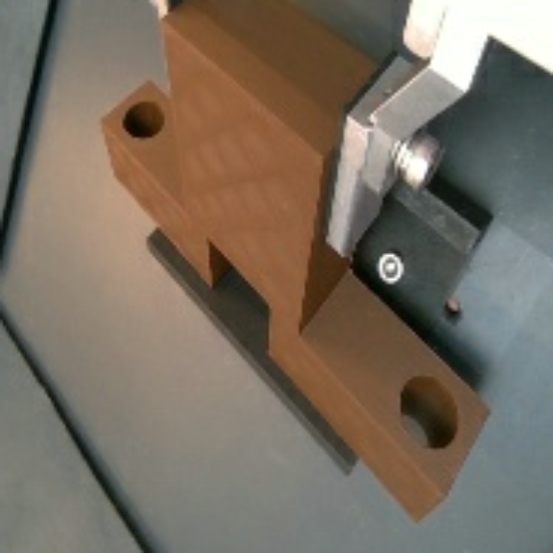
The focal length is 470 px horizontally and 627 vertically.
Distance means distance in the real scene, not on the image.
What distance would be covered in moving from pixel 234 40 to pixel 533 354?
0.141 metres

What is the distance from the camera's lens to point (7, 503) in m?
0.297

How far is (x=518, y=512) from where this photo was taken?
192 mm

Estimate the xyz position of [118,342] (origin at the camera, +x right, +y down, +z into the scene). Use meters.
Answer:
(-0.101, 0.031, 0.291)

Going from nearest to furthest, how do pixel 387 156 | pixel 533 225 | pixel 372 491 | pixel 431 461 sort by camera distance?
pixel 387 156, pixel 431 461, pixel 533 225, pixel 372 491

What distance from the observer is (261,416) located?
0.245 m

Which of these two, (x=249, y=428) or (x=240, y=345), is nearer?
(x=240, y=345)

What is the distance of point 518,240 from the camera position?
0.181 meters

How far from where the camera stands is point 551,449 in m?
0.184

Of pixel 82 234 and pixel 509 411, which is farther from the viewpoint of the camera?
pixel 82 234

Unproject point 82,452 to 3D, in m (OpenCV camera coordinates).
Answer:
(-0.136, 0.093, 0.320)

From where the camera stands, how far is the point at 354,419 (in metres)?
0.166

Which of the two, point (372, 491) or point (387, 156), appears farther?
point (372, 491)

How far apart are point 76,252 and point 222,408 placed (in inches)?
5.15

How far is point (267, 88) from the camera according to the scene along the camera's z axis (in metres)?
0.119

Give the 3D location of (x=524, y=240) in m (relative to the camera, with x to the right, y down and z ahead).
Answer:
(0.092, -0.010, 0.180)

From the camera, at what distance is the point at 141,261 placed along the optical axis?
273 millimetres

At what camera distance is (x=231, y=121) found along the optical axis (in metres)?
0.129

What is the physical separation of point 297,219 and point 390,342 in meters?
0.061

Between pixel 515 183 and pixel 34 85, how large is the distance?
0.295 m

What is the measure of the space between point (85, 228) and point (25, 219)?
0.216 ft

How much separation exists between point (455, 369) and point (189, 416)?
0.478ft

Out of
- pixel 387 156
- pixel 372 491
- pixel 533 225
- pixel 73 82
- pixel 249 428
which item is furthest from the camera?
pixel 73 82
